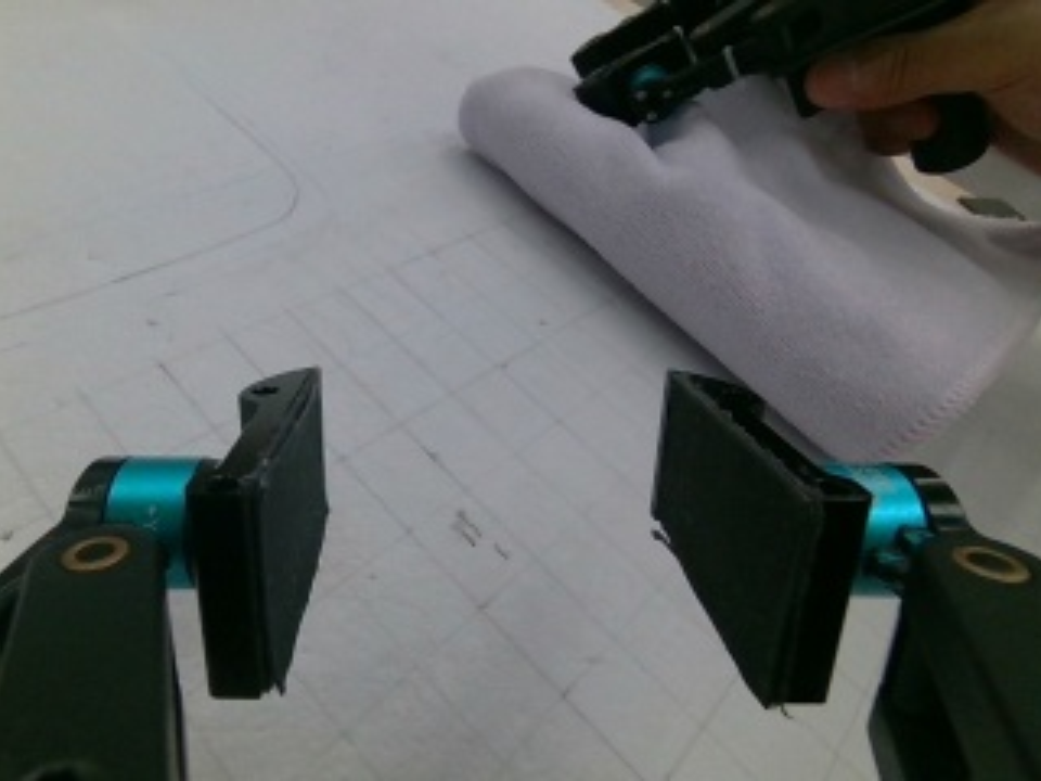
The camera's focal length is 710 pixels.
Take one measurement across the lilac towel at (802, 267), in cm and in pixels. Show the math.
Actual span ≈ 19.2 cm
Endpoints: (466, 97), (1000, 367)
Span in the image = sqrt((1000 - 466)^2 + (367 - 97)^2) = 598 px
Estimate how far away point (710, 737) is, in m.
0.142
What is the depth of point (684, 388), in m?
0.097
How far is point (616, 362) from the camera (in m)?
0.217
